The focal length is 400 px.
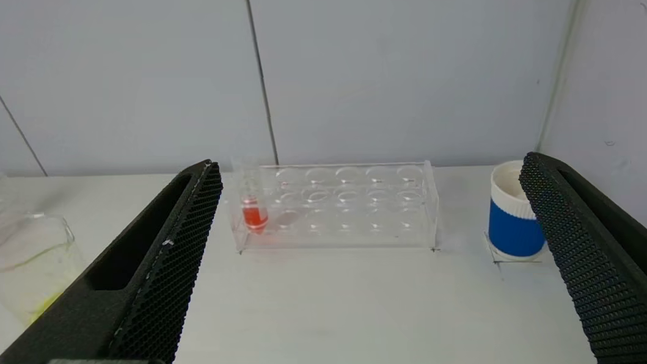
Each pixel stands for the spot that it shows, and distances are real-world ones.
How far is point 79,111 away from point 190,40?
220 mm

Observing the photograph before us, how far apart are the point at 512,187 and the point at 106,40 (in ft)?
1.786

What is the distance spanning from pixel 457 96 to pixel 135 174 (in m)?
0.521

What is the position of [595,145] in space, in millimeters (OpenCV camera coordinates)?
(324, -44, 456)

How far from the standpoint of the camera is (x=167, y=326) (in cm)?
8.7

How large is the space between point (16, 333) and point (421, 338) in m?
0.408

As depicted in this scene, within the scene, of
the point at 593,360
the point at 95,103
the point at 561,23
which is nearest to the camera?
the point at 593,360

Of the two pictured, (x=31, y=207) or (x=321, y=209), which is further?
(x=31, y=207)

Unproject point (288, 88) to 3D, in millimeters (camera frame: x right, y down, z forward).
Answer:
(-48, -131, 562)

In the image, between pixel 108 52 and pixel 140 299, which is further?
pixel 108 52

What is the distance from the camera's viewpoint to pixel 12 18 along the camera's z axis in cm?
53.7

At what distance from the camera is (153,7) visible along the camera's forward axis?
20.28 inches

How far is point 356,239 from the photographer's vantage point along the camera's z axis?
1.558 feet

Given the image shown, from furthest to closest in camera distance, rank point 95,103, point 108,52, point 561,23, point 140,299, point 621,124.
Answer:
point 95,103
point 108,52
point 561,23
point 621,124
point 140,299

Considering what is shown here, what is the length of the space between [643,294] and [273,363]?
339 millimetres

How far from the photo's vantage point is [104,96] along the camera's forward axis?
23.34 inches

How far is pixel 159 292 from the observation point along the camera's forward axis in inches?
3.30

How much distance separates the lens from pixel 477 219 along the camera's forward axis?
49.3cm

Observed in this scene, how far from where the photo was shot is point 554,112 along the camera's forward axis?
1.800 ft

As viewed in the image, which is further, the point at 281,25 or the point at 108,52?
the point at 108,52

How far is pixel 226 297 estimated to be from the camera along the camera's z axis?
42.8 centimetres

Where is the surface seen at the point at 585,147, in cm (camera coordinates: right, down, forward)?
(32.5, -4.3, 47.8)

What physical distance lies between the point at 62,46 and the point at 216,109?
0.218 metres
